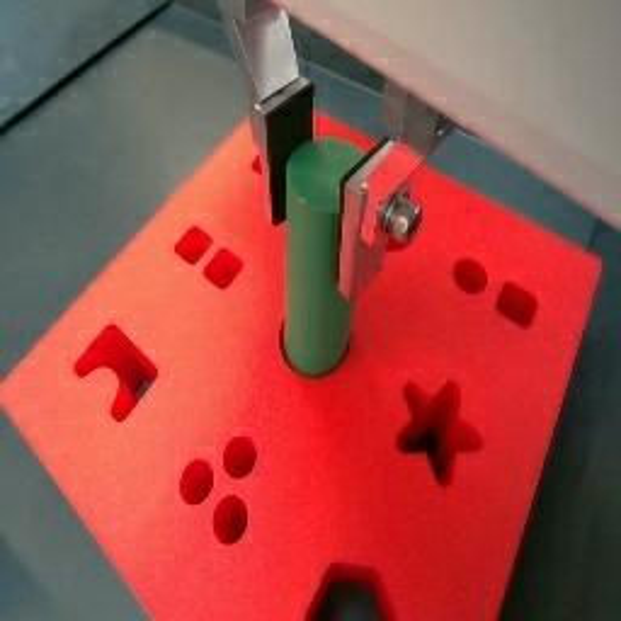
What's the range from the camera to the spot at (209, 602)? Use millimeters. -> about 145 millimeters
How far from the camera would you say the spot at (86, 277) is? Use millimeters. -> about 288 millimeters
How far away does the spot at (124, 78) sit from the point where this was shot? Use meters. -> about 0.405 meters
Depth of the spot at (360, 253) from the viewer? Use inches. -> about 5.1 inches
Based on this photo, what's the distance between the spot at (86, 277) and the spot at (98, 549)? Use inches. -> about 6.0 inches
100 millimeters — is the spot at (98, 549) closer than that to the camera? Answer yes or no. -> no
